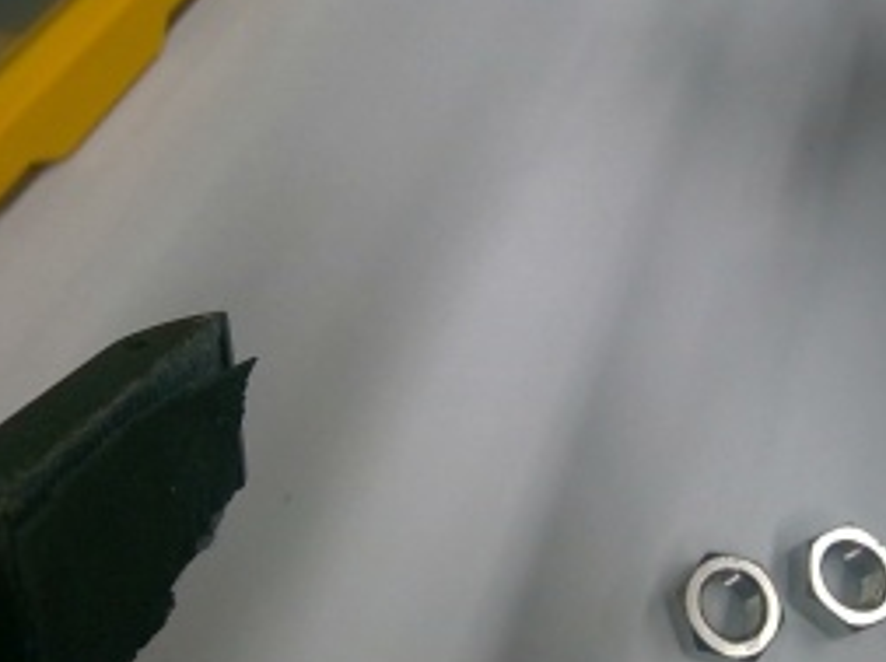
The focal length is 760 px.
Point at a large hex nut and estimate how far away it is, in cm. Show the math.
Position in the image: (730, 572)
Edge pixels: (684, 609), (779, 609)
Size in pixels = 779 - 684 = 95 px
True size ≈ 2.0 cm
Depth = focal length * true size / size in pixels = 760 * 2.0 / 95 = 16.0 cm
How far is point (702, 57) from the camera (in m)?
0.263
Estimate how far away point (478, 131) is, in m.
0.238
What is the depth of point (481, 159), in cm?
23.2
